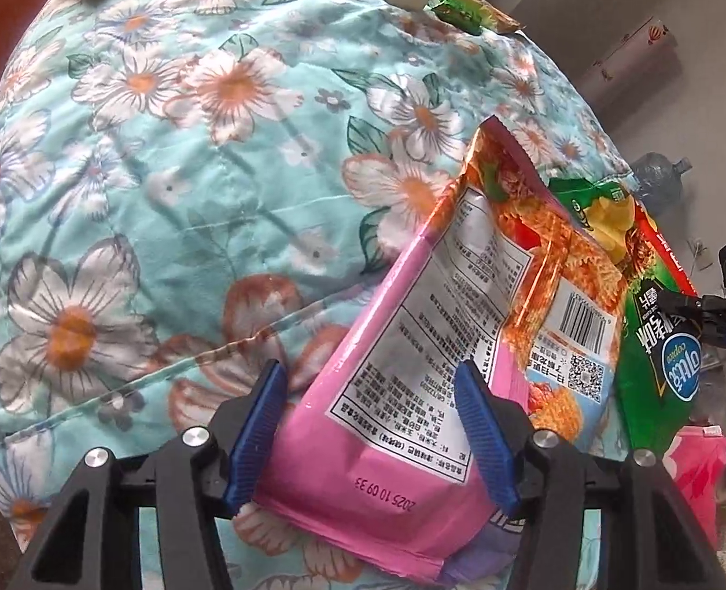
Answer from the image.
The image puts point <447, 332> at a depth of 13 cm.
The image puts point <123, 96> at a depth of 12 cm.
The image puts point <152, 446> at a depth of 9 cm.
The image puts point <452, 517> at a depth of 10 cm.
